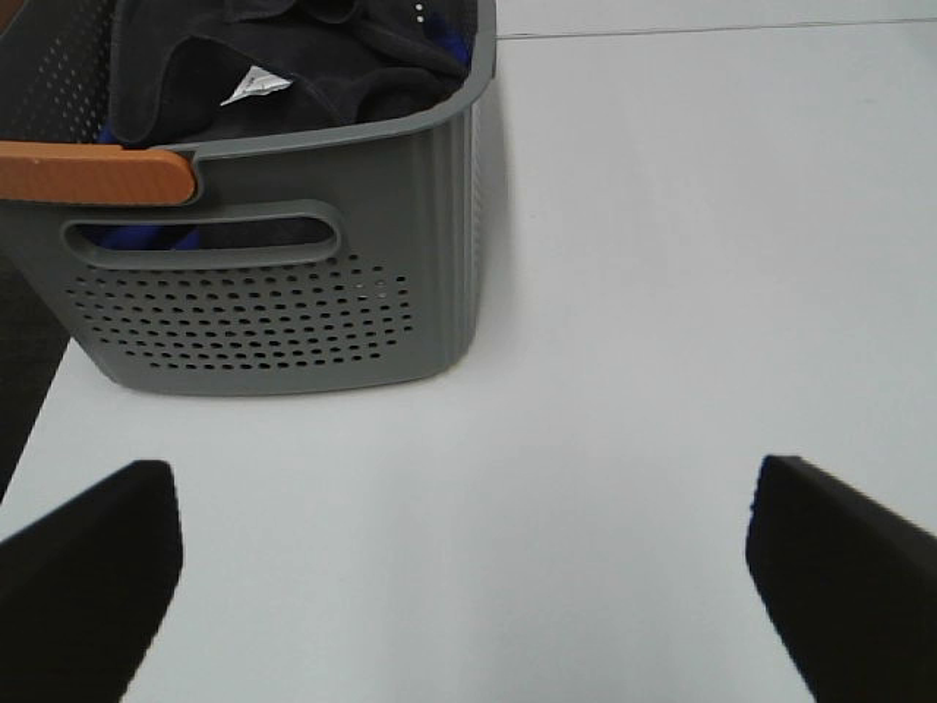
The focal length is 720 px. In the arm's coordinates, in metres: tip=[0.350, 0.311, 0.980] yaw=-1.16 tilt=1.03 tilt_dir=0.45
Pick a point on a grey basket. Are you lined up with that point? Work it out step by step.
Grey basket: at (280, 314)
Where the gripper would land, going straight down: below the image
Error right in the image ≈ -0.100 m
Error up in the image ≈ 0.180 m
Image right, in the arm's axes = (cos(yaw), sin(yaw)) = (cos(-1.16), sin(-1.16)) = (0.399, -0.917)
Image up, in the arm's axes = (-sin(yaw), cos(yaw)) = (0.917, 0.399)
Move = error right * image right + error up * image up = -0.100 * (0.399, -0.917) + 0.180 * (0.917, 0.399) = (0.125, 0.164) m
New position = tip + move = (0.350, 0.311) + (0.125, 0.164) = (0.475, 0.475) m
Length of the move = sqrt(0.125^2 + 0.164^2) = 0.206 m
Lined up (within 0.02 m)? 0.206 >= 0.02, so no
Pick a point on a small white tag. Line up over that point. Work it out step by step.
Small white tag: at (256, 82)
Where the gripper would land, going straight down: below the image
Error right in the image ≈ -0.125 m
Error up in the image ≈ 0.317 m
Image right, in the arm's axes = (cos(yaw), sin(yaw)) = (cos(-1.16), sin(-1.16)) = (0.399, -0.917)
Image up, in the arm's axes = (-sin(yaw), cos(yaw)) = (0.917, 0.399)
Move = error right * image right + error up * image up = -0.125 * (0.399, -0.917) + 0.317 * (0.917, 0.399) = (0.241, 0.241) m
New position = tip + move = (0.350, 0.311) + (0.241, 0.241) = (0.591, 0.552) m
Length of the move = sqrt(0.241^2 + 0.241^2) = 0.341 m
Lined up before moving (within 0.02 m)? 0.341 >= 0.02, so no
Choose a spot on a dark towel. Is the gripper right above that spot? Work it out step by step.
Dark towel: at (295, 60)
Where the gripper would land, going straight down: below the image
Error right in the image ≈ -0.115 m
Error up in the image ≈ 0.372 m
Image right, in the arm's axes = (cos(yaw), sin(yaw)) = (cos(-1.16), sin(-1.16)) = (0.399, -0.917)
Image up, in the arm's axes = (-sin(yaw), cos(yaw)) = (0.917, 0.399)
Move = error right * image right + error up * image up = -0.115 * (0.399, -0.917) + 0.372 * (0.917, 0.399) = (0.295, 0.254) m
New position = tip + move = (0.350, 0.311) + (0.295, 0.254) = (0.645, 0.565) m
Length of the move = sqrt(0.295^2 + 0.254^2) = 0.389 m
Lined up (within 0.02 m)? 0.389 >= 0.02, so no
